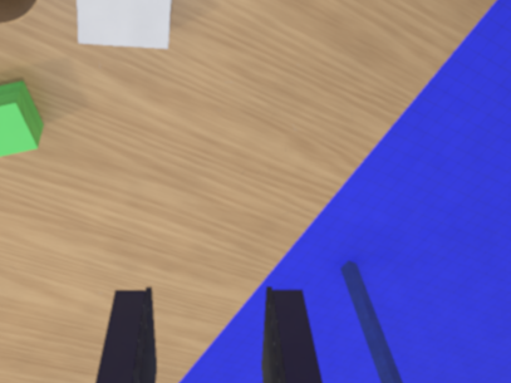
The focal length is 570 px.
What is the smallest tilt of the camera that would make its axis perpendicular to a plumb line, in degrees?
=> 49
